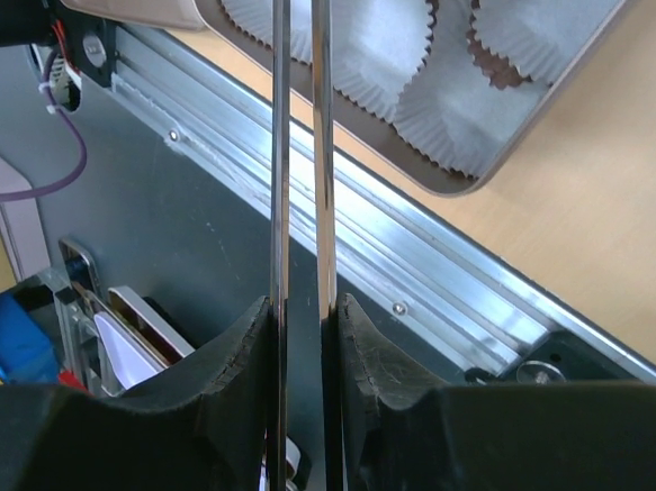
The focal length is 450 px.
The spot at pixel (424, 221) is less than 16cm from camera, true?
No
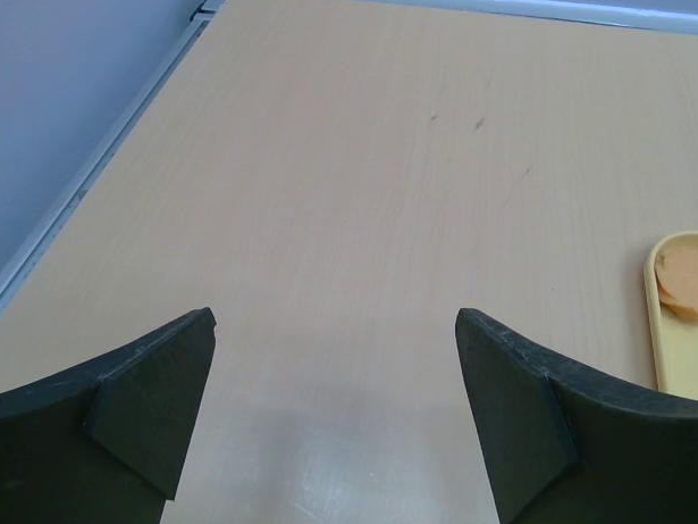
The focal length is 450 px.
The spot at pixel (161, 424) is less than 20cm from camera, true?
Yes
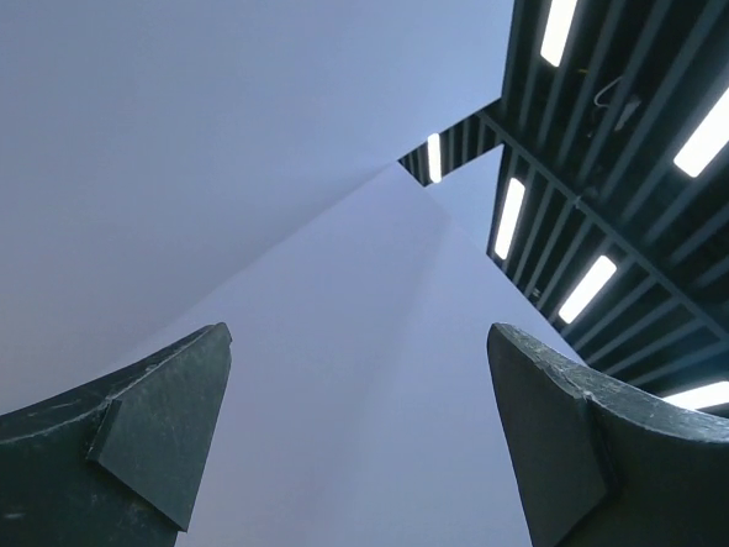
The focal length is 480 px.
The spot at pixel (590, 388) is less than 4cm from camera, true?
No
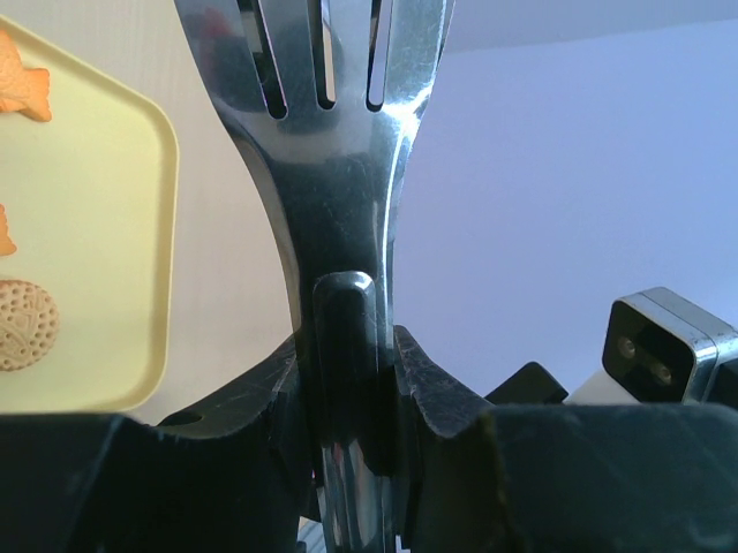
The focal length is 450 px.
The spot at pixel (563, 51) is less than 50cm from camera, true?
No
